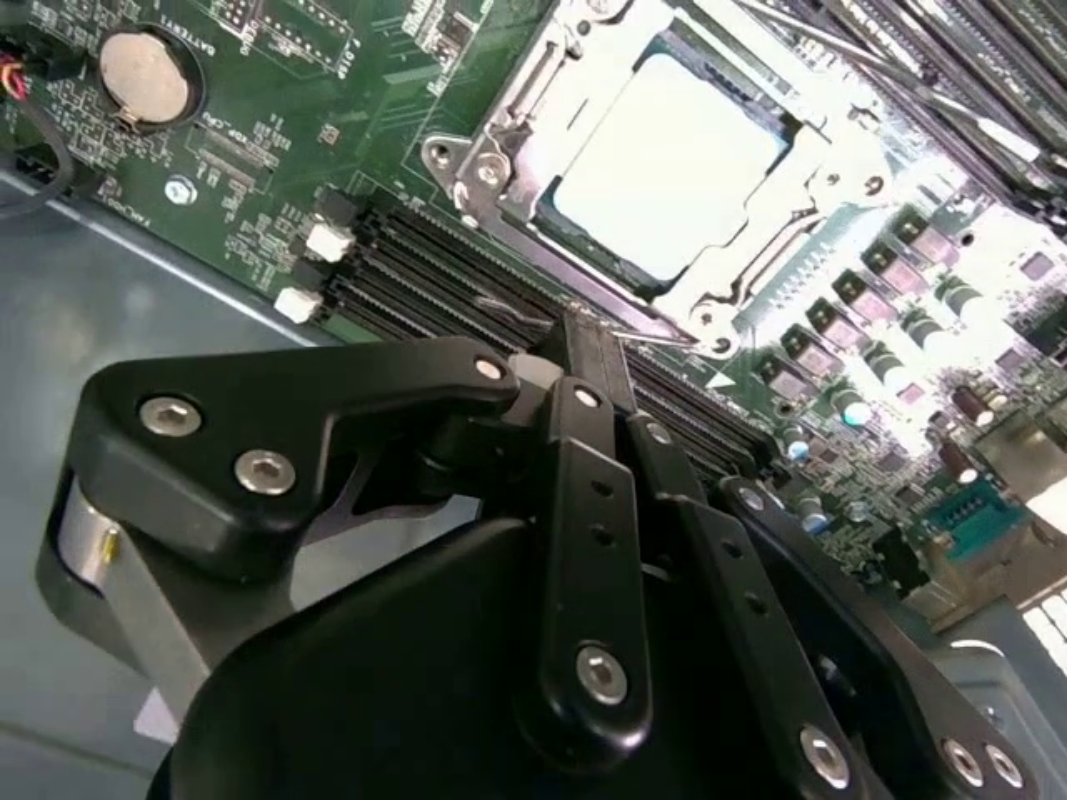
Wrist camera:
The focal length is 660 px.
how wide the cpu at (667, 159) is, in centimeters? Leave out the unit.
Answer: 4.3
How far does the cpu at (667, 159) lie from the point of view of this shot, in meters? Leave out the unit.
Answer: 0.158
